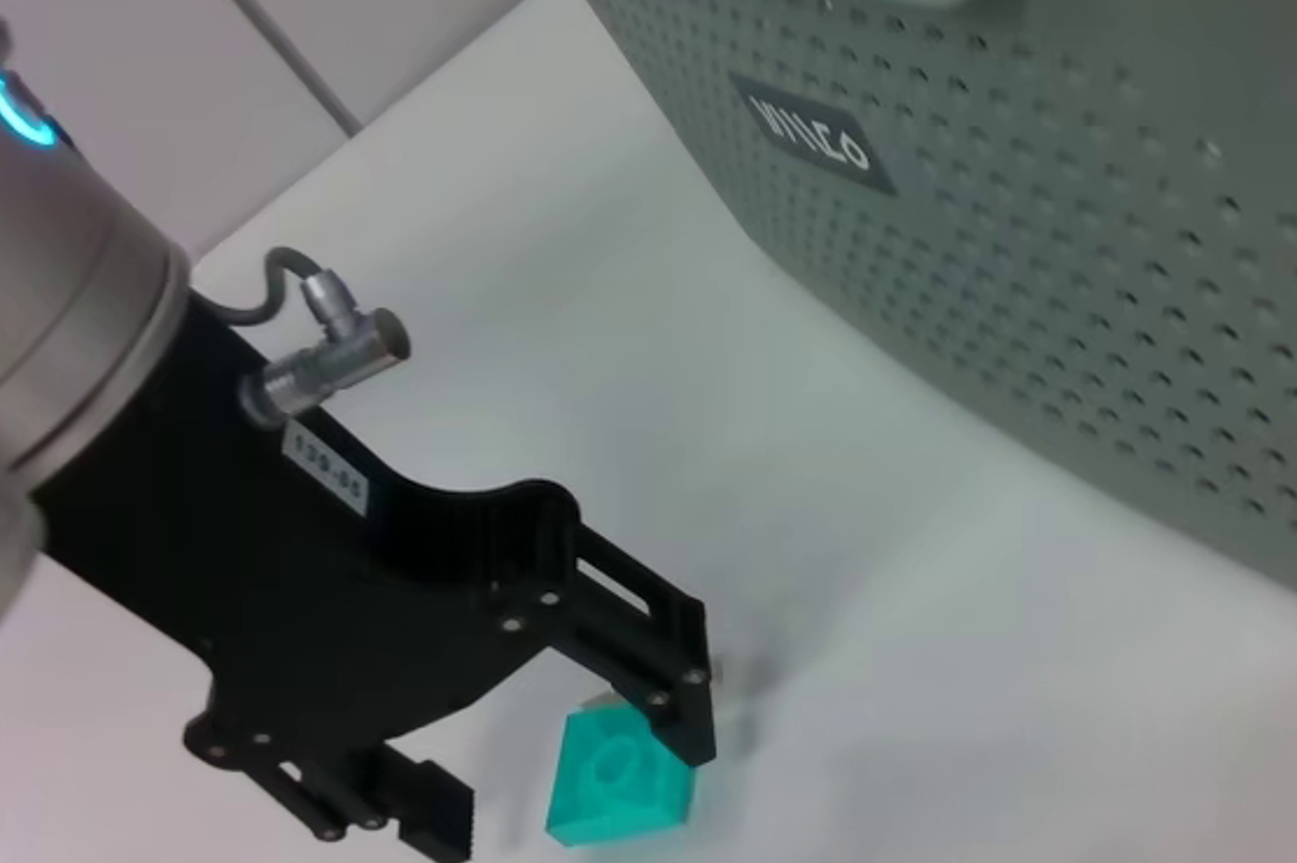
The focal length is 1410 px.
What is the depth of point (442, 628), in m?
0.26
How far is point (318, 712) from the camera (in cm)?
26.9
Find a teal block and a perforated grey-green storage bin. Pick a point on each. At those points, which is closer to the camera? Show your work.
Teal block: pixel (621, 787), depth: about 32.3 cm
Perforated grey-green storage bin: pixel (1092, 110), depth: about 20.0 cm
Compare the depths: 20.0 < 32.3
Closer: perforated grey-green storage bin
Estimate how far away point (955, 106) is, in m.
0.23
